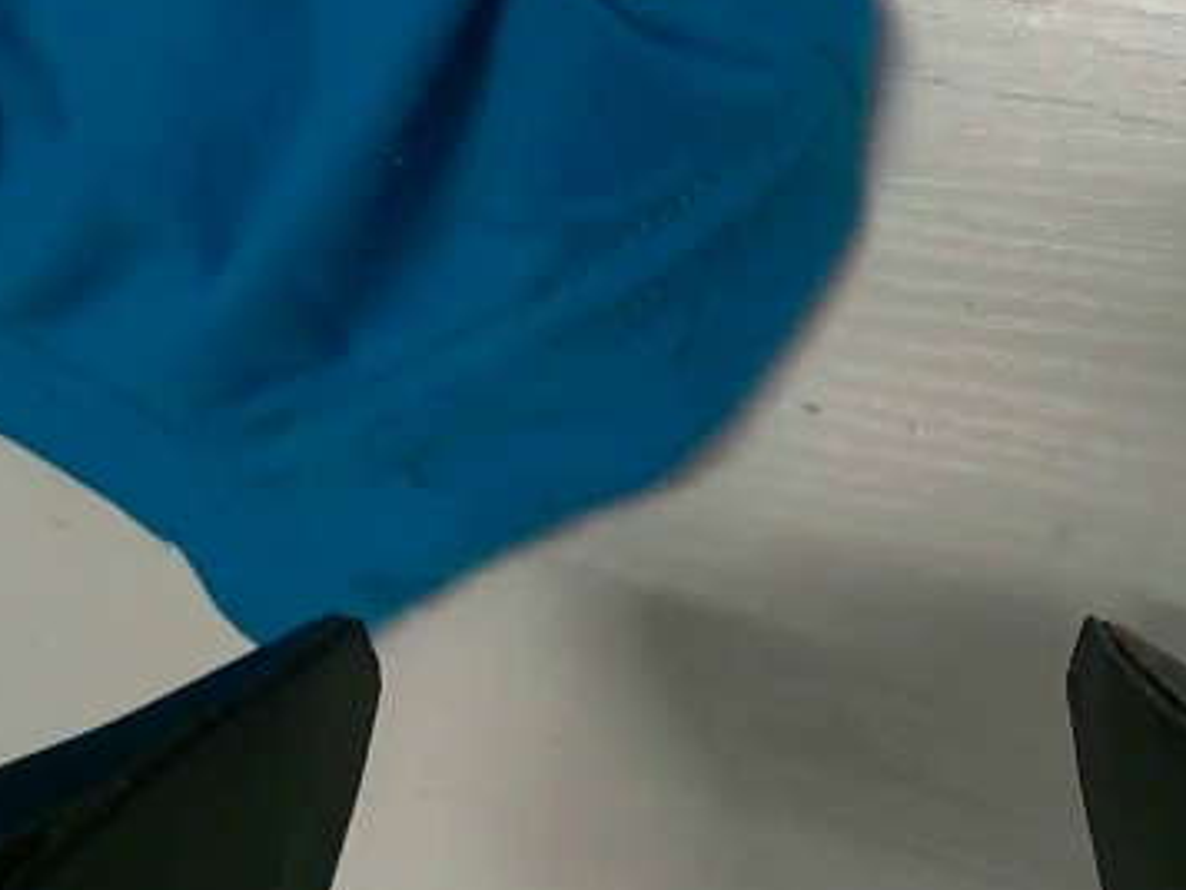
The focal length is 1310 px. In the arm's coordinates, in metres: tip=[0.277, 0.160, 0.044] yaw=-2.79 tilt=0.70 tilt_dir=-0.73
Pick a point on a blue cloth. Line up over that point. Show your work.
Blue cloth: pixel (303, 107)
Spot straight below the gripper: (819, 566)
Offset right in the picture ≈ -0.054 m
Offset up in the picture ≈ 0.060 m
Picture right, in the arm's axes = (cos(yaw), sin(yaw)) = (cos(-2.79), sin(-2.79)) = (-0.939, -0.344)
Picture up, in the arm's axes = (-sin(yaw), cos(yaw)) = (0.344, -0.939)
Move = offset right * picture right + offset up * picture up = -0.054 * (-0.939, -0.344) + 0.060 * (0.344, -0.939) = (0.071, -0.038) m
Goal = tip + move = (0.277, 0.160) + (0.071, -0.038) = (0.348, 0.122) m
Distance to move = sqrt(0.071^2 + (-0.038)^2) = 0.081 m
Lined up to begin with (within 0.02 m)? 0.081 >= 0.02, so no
